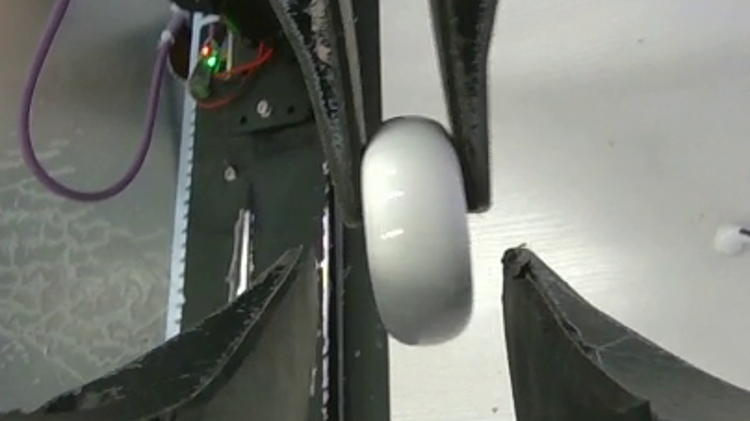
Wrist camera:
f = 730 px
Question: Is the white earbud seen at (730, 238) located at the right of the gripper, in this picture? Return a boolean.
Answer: True

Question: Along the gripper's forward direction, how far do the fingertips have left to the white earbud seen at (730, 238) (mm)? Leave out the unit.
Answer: 136

